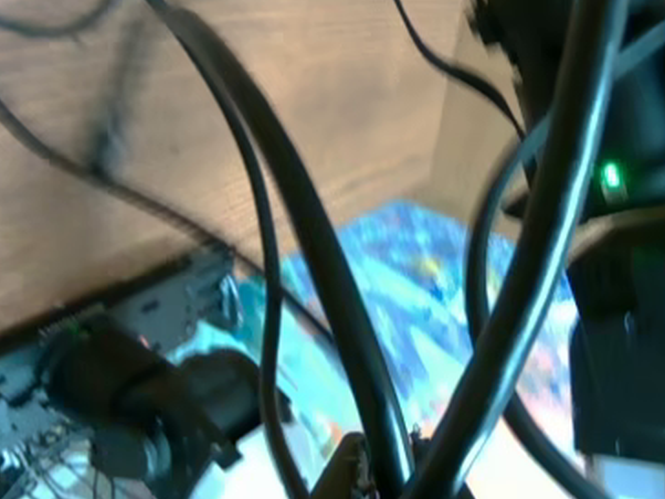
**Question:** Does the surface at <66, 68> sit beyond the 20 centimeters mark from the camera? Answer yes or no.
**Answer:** yes

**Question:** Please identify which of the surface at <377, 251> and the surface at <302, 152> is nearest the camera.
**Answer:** the surface at <302, 152>

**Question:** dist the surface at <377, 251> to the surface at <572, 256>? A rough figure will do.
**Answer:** 77 centimeters

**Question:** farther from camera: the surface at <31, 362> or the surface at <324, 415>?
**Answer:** the surface at <324, 415>

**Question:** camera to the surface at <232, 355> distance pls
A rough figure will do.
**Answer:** 37 centimeters

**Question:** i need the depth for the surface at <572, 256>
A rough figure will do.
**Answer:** 17 centimeters

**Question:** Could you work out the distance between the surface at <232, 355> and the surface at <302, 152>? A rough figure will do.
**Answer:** 26 centimeters

